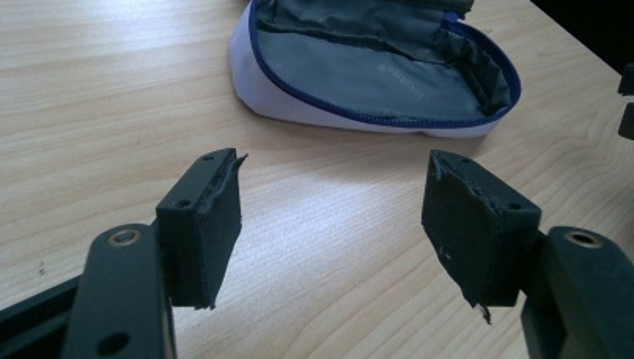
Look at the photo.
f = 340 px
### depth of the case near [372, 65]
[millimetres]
285mm.

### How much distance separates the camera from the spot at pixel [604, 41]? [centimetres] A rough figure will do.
50cm.

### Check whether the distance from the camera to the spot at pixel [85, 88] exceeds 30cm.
No.

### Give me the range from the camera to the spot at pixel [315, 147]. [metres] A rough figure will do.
0.23m.

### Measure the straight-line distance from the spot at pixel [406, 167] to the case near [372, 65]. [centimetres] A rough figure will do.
10cm.

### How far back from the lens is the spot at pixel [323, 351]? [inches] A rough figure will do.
6in.

